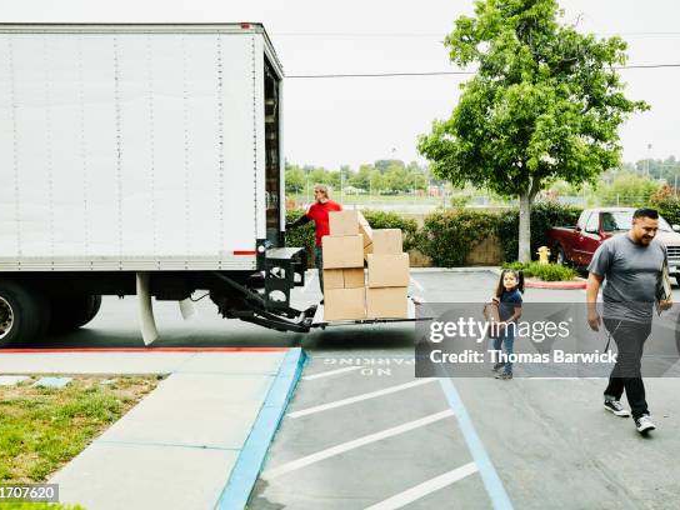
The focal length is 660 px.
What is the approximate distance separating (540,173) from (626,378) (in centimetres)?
1446

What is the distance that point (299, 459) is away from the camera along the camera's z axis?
5187mm

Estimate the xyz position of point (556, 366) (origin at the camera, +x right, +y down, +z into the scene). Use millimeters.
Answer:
(2737, 1413, 8263)

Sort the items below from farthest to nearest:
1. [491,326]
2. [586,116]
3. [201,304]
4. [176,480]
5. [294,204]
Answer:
[294,204]
[586,116]
[201,304]
[491,326]
[176,480]

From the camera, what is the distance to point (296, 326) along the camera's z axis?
30.2 ft

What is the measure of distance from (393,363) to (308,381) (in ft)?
4.55

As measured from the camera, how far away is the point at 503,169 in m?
19.5

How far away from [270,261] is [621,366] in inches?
179

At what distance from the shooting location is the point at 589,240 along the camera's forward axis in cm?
1784

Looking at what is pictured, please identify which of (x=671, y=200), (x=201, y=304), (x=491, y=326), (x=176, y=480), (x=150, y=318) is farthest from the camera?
(x=671, y=200)

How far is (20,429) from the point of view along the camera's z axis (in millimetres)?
5596

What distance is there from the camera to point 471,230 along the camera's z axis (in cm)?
2226

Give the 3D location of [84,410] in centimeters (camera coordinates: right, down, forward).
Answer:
(-238, 145, 613)

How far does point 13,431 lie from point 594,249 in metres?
15.4

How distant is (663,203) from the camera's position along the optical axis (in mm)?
22505

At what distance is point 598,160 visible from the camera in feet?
61.0

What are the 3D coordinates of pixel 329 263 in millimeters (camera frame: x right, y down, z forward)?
(-145, 111, 8924)

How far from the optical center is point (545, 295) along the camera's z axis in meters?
15.1

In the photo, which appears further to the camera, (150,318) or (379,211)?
(379,211)

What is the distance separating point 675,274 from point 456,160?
22.0 ft

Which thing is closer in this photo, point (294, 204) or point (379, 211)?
point (379, 211)

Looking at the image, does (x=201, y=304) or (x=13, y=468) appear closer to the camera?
(x=13, y=468)

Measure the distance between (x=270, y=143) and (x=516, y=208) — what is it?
14292mm
